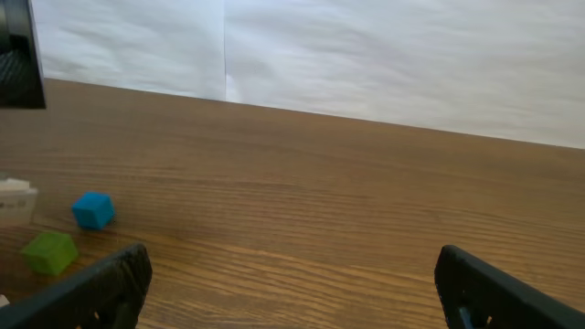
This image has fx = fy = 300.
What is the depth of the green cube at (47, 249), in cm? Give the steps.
True span ≈ 3.6 cm
Endpoints: (36, 238), (65, 267)
Span in the image = √((65 - 36)² + (267 - 238)²) = 41 px
Depth = focal length · true span / span in the image = 300 · 3.6 / 41 = 26.3 cm
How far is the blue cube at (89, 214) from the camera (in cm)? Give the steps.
True span ≈ 4.2 cm
Endpoints: (79, 225), (108, 196)
Span in the image = √((108 - 79)² + (225 - 196)²) = 41 px
Depth = focal length · true span / span in the image = 300 · 4.2 / 41 = 30.7 cm
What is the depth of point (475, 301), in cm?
7.7
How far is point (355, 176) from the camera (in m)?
0.45
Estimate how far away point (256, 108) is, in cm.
62.9
